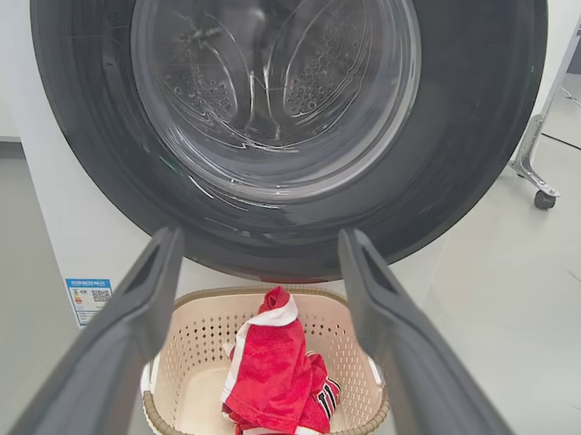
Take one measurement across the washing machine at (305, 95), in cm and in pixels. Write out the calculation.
Real size ≈ 52.7 cm
Edge pixels: (7, 95), (535, 95)
Size in the image = 535 - 7 = 528 px
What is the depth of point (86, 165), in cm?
45.6
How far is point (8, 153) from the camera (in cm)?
119.9
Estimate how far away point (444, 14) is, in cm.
36.9
